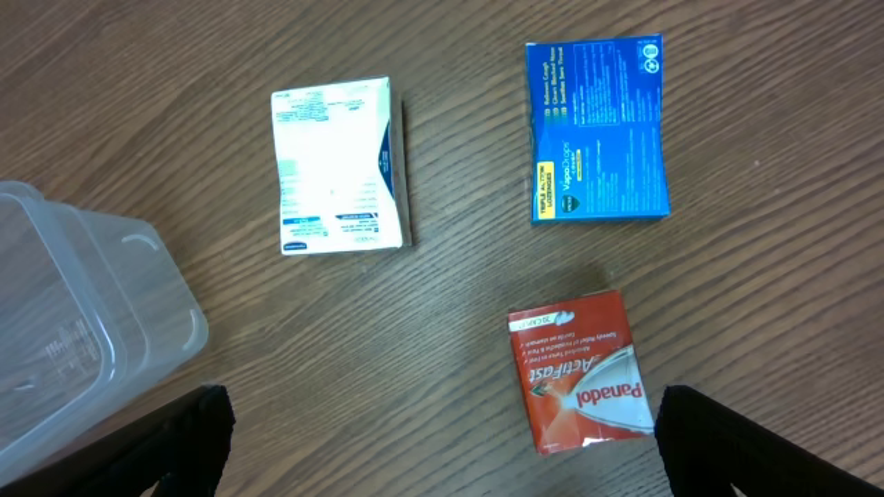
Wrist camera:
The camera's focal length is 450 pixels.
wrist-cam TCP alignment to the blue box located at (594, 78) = right 95 mm / up 52 mm
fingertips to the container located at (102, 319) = 225 mm
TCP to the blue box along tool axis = 221 mm
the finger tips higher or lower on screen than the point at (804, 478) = higher
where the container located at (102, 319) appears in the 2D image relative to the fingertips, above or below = above
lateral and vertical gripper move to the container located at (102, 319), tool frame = left 178 mm / down 61 mm
